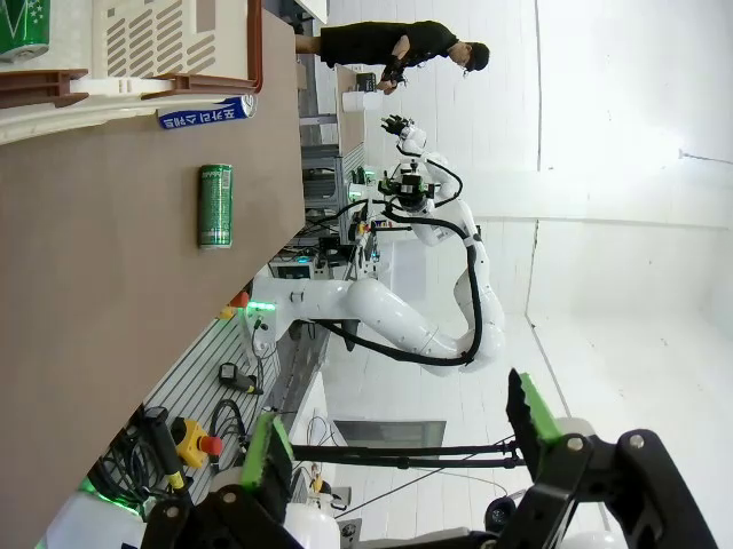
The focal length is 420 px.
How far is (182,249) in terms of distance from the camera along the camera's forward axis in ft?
1.882

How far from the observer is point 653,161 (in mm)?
3431

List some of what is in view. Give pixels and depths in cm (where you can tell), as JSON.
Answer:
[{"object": "blue can", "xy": [206, 112]}, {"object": "basket", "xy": [172, 47], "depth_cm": 33.0}, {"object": "green can", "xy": [215, 206], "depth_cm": 61.0}]

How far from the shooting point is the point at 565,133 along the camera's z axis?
3561 mm

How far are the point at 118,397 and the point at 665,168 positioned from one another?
4.744 metres

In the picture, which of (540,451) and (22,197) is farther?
(22,197)

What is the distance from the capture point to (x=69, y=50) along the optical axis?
0.293 meters

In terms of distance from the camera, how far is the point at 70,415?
0.336 meters

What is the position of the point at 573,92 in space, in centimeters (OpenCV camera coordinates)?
(200.2, -183.3, 338.0)

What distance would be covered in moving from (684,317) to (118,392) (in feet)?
17.297

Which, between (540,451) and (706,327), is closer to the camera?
(540,451)

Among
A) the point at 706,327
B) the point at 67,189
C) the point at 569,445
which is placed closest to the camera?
the point at 569,445

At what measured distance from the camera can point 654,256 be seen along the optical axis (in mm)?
3807

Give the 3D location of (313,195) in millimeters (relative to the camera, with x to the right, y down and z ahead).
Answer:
(-351, -571, 2692)

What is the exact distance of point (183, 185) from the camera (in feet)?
1.857

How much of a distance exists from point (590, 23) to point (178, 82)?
14.301 feet

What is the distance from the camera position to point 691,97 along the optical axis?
3.053 meters

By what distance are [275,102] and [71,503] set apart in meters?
0.918
